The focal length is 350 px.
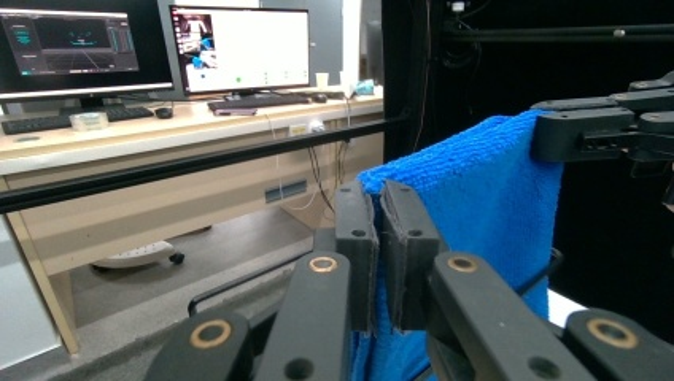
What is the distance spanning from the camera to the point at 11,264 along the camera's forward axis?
3.299 ft

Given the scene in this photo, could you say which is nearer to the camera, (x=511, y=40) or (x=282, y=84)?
(x=511, y=40)

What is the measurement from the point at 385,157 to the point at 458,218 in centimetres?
133.8

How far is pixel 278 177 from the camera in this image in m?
1.516

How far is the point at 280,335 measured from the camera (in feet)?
0.170

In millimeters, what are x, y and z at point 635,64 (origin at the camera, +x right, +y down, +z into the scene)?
(812, -346, 936)

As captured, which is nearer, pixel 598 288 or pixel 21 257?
pixel 21 257

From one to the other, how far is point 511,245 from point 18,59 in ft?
5.338

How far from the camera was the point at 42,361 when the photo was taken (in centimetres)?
113.4

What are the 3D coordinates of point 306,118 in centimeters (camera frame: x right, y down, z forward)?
(-13.3, -30.6, 145.4)

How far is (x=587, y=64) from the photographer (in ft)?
3.359

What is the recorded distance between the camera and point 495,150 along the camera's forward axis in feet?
0.515

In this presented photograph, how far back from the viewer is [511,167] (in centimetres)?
16.7

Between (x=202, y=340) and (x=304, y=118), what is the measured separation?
1438mm

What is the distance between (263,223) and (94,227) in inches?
39.48

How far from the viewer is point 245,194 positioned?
1448 millimetres

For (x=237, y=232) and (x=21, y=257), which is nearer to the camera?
(x=21, y=257)

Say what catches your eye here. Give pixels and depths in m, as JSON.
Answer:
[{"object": "blue cloth", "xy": [477, 197], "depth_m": 0.157}]
